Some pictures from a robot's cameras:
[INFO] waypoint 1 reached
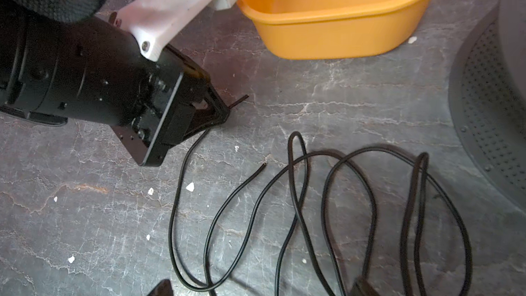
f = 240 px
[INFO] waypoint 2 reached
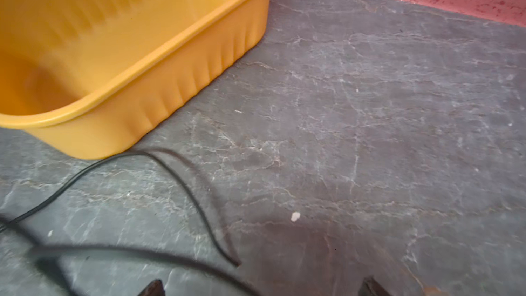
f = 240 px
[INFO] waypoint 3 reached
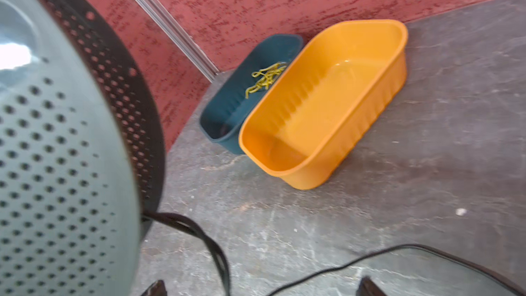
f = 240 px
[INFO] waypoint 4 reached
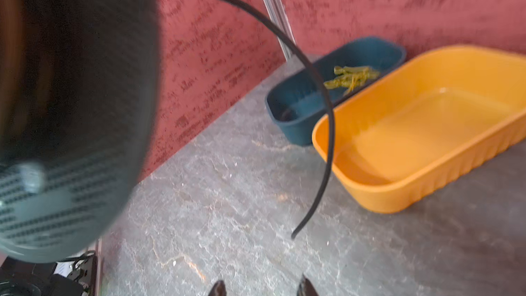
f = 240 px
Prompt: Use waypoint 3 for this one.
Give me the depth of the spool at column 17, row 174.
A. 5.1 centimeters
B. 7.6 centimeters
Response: B.

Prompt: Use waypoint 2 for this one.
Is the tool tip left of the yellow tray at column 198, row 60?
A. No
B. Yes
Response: A.

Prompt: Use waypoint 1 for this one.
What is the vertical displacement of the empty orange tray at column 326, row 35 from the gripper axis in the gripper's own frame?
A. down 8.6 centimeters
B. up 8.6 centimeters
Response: B.

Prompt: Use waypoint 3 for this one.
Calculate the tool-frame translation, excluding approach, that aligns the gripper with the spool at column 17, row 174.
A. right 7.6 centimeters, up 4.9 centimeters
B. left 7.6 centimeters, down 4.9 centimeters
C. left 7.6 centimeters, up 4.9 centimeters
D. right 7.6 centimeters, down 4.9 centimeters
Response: C.

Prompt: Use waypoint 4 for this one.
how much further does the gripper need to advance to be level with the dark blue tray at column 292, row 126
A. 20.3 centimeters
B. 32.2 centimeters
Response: B.

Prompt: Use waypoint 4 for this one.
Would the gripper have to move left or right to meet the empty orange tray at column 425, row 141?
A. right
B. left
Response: A.

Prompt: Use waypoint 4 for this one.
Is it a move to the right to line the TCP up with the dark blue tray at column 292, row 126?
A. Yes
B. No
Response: A.

